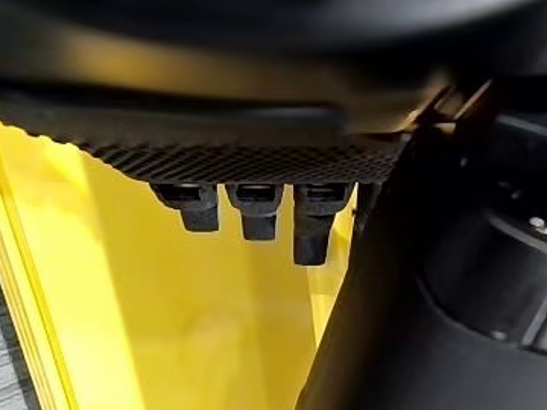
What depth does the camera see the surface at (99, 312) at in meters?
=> 0.489
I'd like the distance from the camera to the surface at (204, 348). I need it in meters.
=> 0.588
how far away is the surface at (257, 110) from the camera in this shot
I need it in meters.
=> 0.064
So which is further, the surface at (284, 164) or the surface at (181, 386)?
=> surface at (181, 386)
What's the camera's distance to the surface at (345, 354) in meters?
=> 0.061
